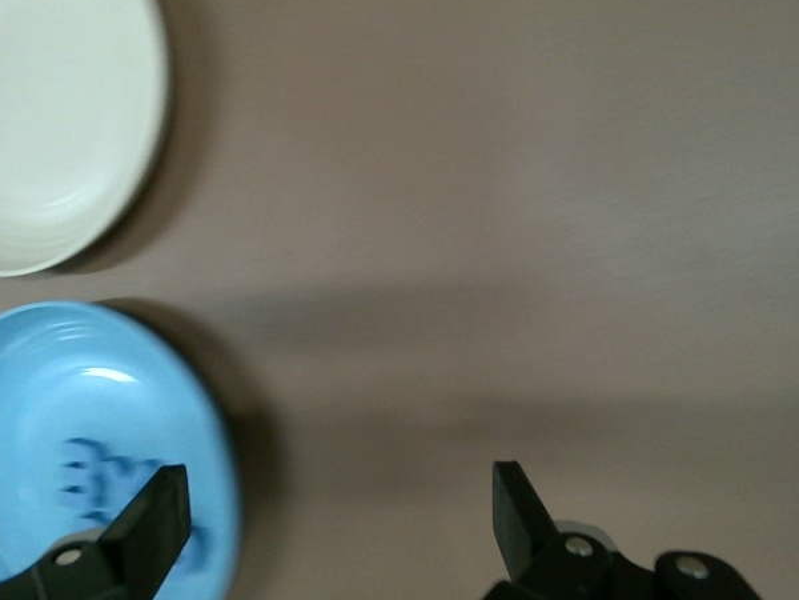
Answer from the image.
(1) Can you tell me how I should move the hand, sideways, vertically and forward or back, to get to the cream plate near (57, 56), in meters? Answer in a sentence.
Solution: Move 0.173 m to the left, 0.174 m up and 0.157 m forward.
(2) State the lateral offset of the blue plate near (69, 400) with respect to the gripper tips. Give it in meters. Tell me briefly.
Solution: Maybe 0.161 m to the left.
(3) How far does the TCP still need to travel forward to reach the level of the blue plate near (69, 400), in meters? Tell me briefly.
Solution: Roughly 0.125 m ahead of the tips.
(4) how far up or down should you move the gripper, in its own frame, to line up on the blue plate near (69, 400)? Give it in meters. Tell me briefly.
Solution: The gripper should go 0.022 m down.
